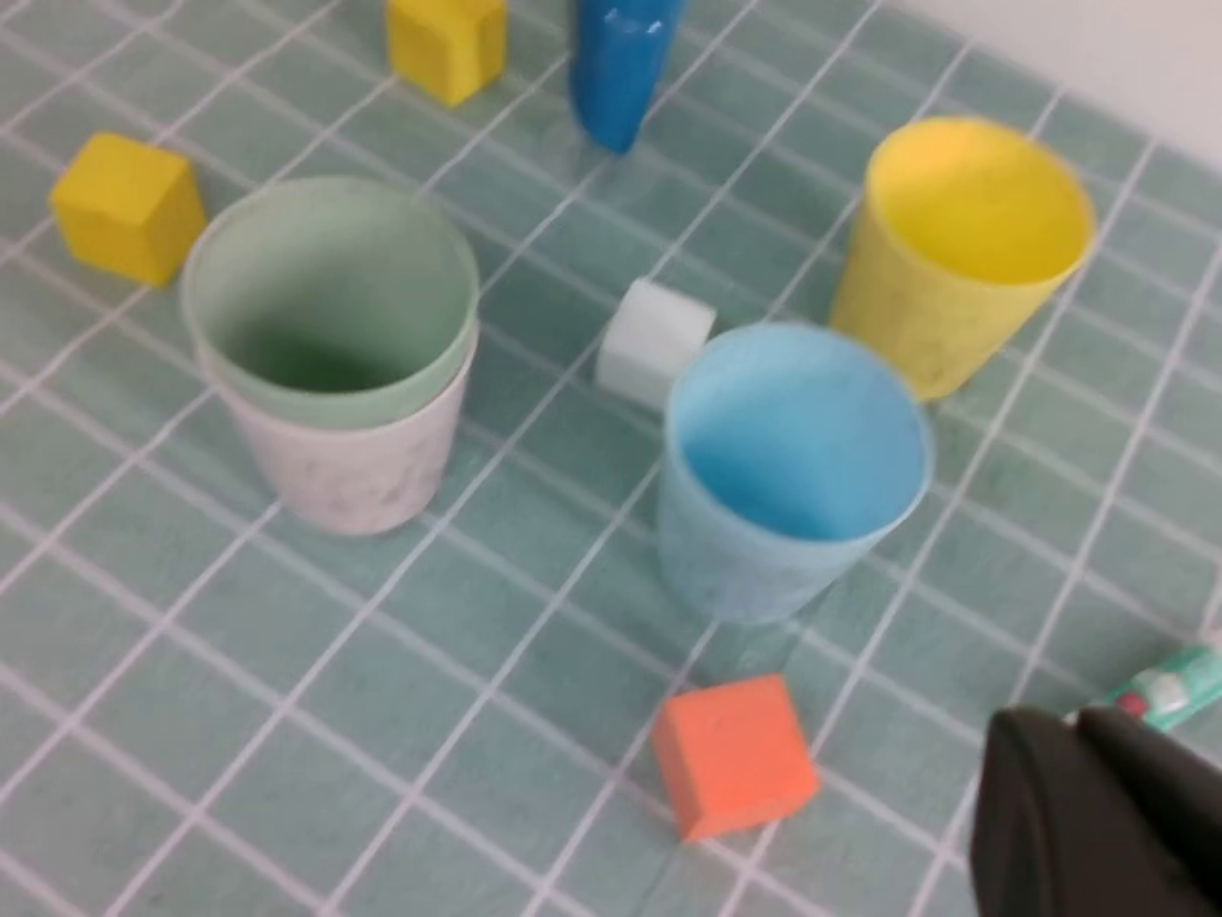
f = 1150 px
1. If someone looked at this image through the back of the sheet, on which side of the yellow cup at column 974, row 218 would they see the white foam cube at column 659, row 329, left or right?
right
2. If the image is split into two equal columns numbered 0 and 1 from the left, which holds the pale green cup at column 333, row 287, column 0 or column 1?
column 0
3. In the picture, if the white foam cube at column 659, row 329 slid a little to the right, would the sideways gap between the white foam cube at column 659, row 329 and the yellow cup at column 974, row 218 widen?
no
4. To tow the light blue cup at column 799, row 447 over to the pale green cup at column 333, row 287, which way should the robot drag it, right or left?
left
